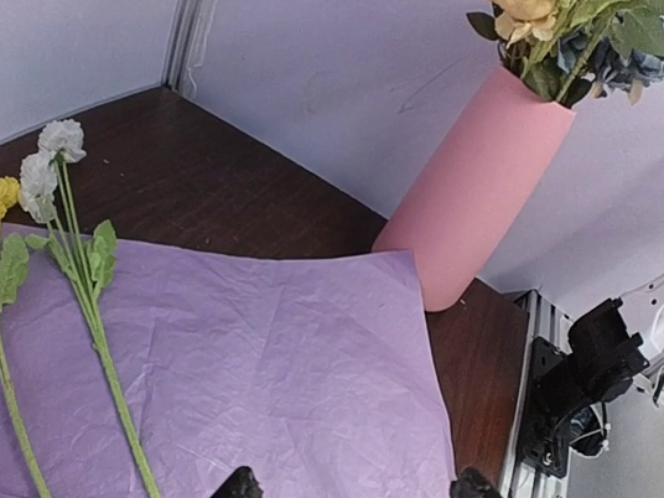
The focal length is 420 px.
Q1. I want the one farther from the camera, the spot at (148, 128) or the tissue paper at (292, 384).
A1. The spot at (148, 128)

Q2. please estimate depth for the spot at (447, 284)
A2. 43.8 cm

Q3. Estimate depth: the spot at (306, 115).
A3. 63.9 cm

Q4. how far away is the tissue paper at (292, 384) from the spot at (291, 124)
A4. 44.9 cm

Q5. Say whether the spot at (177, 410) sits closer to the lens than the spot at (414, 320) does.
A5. Yes

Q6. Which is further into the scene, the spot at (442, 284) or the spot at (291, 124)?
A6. The spot at (291, 124)

